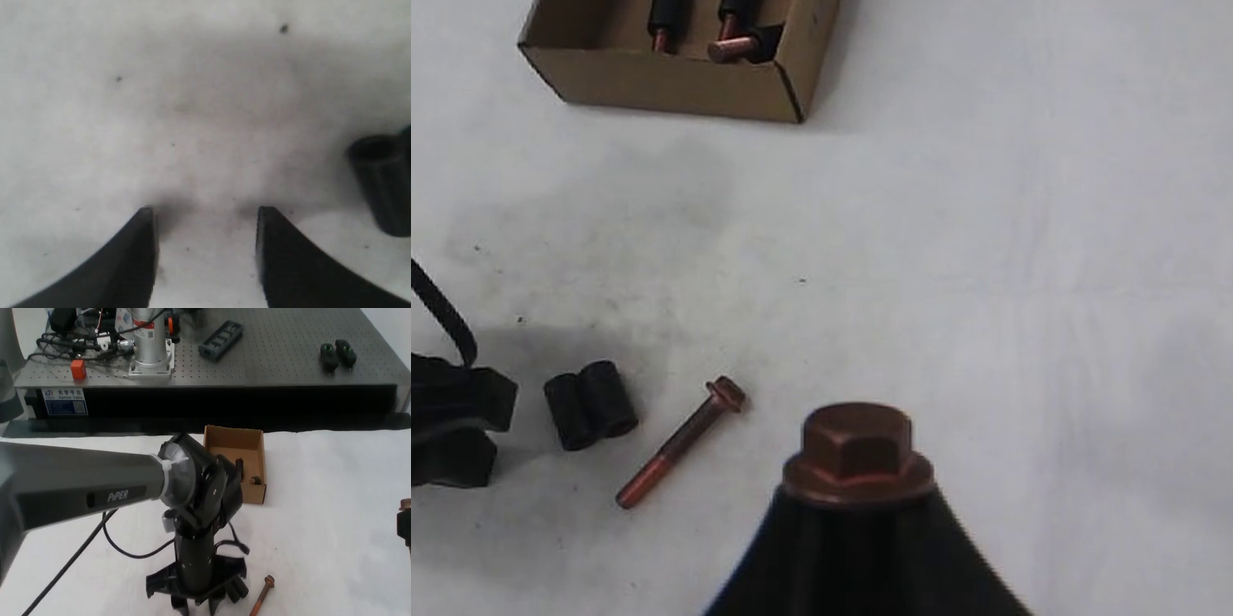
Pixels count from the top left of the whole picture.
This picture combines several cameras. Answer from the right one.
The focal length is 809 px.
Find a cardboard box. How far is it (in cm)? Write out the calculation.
Position in the image: (662, 77)
Edge pixels: (534, 2), (831, 30)
Size in the image = √((831 − 534)² + (30 − 2)²) = 298 px
Physical size ≈ 16.3 cm
Depth = focal length × physical size ÷ size in the image = 809 × 16.3 ÷ 298 = 44.3 cm
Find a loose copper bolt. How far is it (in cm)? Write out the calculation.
Position in the image: (679, 442)
Edge pixels: (619, 491), (737, 385)
Size in the image = √((737 − 619)² + (491 − 385)²) = 159 px
Physical size ≈ 7.2 cm
Depth = focal length × physical size ÷ size in the image = 809 × 7.2 ÷ 159 = 36.6 cm
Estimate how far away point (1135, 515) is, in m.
0.34
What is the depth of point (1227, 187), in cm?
38.4
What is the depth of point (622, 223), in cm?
43.8
